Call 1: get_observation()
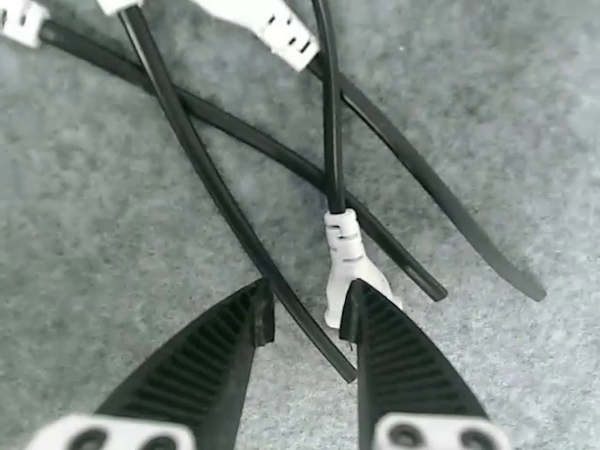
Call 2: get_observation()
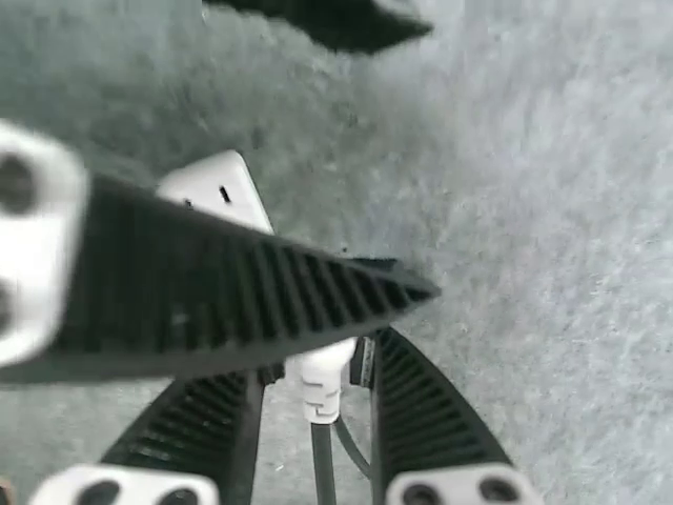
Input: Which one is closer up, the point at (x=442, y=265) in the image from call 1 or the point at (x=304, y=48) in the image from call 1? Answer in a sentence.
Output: Between the point at (x=442, y=265) in the image from call 1 and the point at (x=304, y=48) in the image from call 1, the one that comes first in depth is the point at (x=304, y=48) in the image from call 1.
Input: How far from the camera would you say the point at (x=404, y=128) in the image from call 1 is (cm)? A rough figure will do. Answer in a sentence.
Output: The point at (x=404, y=128) in the image from call 1 lies at roughly 14 centimeters from the camera.
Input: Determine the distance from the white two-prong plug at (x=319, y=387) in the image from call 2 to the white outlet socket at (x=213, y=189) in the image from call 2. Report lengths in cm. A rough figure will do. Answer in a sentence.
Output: The vector from the white two-prong plug at (x=319, y=387) in the image from call 2 to the white outlet socket at (x=213, y=189) in the image from call 2 has a length of 8 centimeters.
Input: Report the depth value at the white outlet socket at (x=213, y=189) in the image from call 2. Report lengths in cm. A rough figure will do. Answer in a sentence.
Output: The distance from the camera to the white outlet socket at (x=213, y=189) in the image from call 2 comes out to 16 centimeters.
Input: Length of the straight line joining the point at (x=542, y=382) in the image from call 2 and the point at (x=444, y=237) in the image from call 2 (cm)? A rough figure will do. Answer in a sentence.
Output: From the point at (x=542, y=382) in the image from call 2 to the point at (x=444, y=237) in the image from call 2 it is 9 centimeters.
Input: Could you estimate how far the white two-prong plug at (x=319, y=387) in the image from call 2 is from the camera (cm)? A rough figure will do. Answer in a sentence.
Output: Relative to the camera, the white two-prong plug at (x=319, y=387) in the image from call 2 sits at a depth of 13 centimeters.
